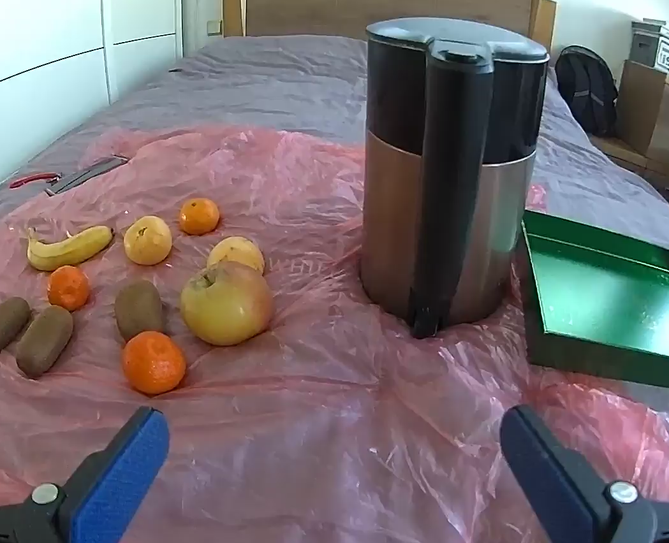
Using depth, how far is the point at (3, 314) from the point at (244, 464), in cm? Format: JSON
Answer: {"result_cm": 29.4}
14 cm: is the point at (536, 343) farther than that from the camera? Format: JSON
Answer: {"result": true}
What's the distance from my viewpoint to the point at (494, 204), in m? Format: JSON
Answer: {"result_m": 0.261}
